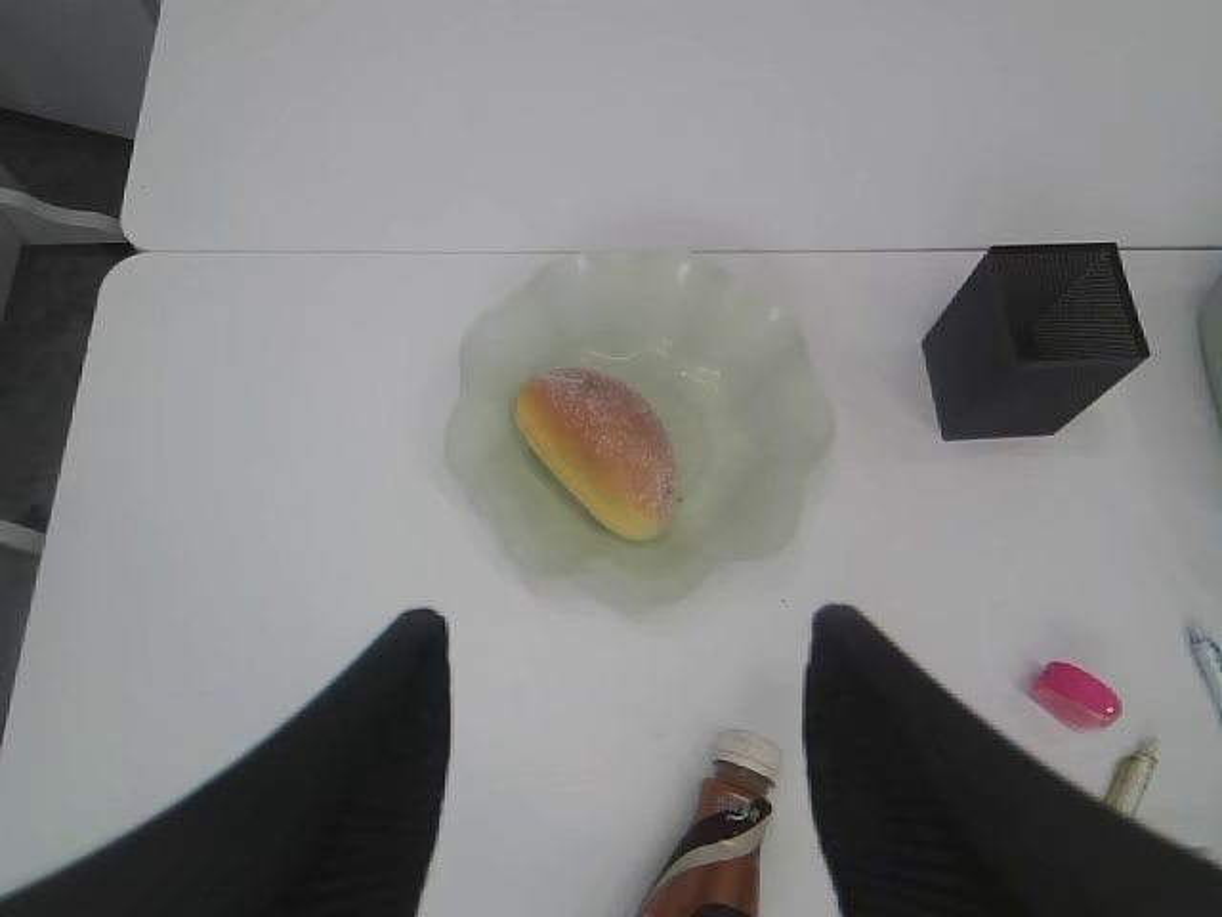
longest side of the bread: 0.112 metres
measured depth of the bread: 0.512 metres
the plate depth: 0.590 metres
width of the bread in scene: 0.065 metres
true width of the plate: 0.208 metres
